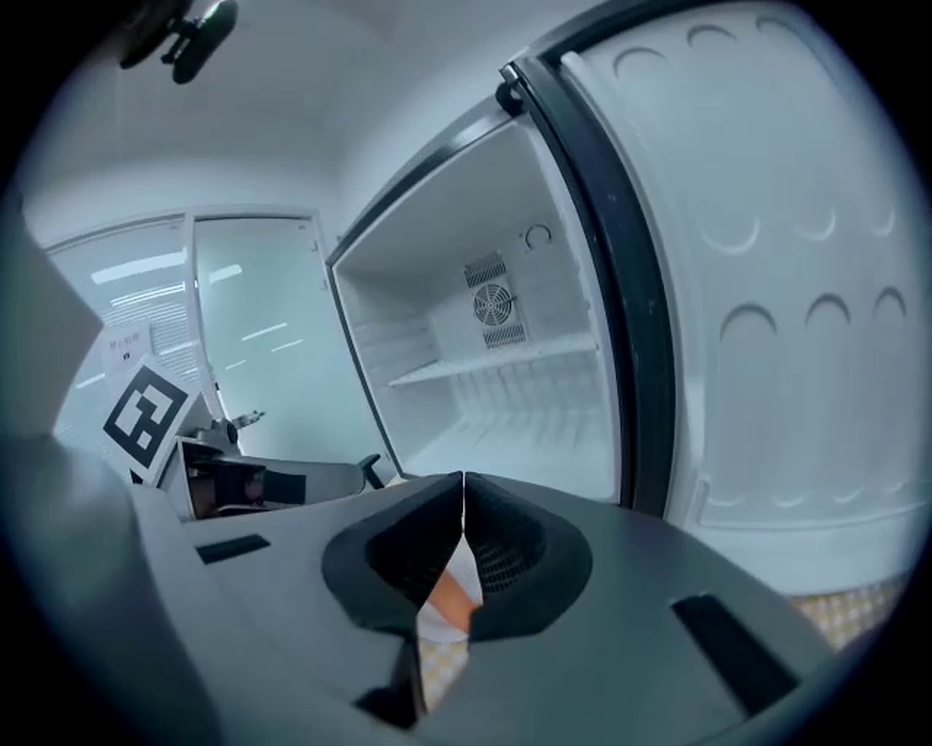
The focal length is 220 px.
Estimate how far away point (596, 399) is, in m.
0.375
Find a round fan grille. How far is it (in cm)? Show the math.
Location: (492, 302)
Endpoints: (492, 283), (492, 325)
Apparent size = 325 − 283 = 42 px
Actual size ≈ 8.3 cm
Distance = focal length × actual size / apparent size = 220 × 8.3 / 42 = 43.5 cm
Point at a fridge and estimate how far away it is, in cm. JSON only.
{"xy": [645, 286], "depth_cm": 10.4}
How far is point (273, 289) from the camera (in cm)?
117.0
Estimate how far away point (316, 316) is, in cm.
141.1
